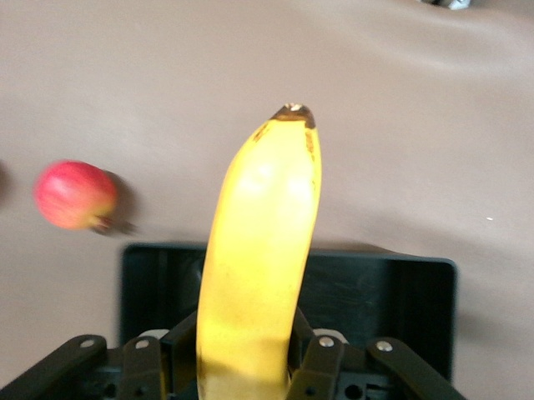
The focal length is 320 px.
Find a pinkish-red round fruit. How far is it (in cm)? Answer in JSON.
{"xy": [75, 195], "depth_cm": 33.6}
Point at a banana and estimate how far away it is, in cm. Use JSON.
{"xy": [264, 221], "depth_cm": 10.6}
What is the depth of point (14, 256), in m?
0.41
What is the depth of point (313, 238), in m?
0.40
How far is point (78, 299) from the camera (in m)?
0.40
